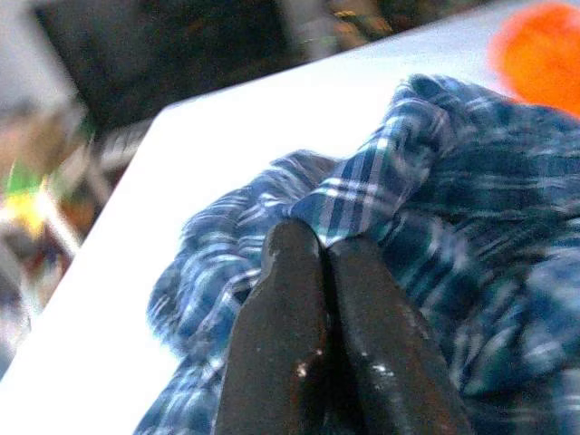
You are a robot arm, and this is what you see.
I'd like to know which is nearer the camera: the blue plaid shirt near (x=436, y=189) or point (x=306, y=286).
point (x=306, y=286)

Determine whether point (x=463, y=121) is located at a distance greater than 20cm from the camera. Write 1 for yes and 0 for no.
0

